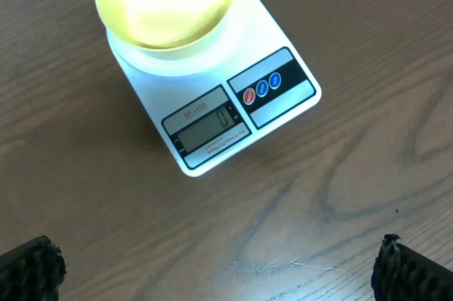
What is the Euclidean distance from the gripper fingertips to the red button?
24 cm

What is the Euclidean distance from the gripper fingertips to the white scale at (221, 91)?
23 cm

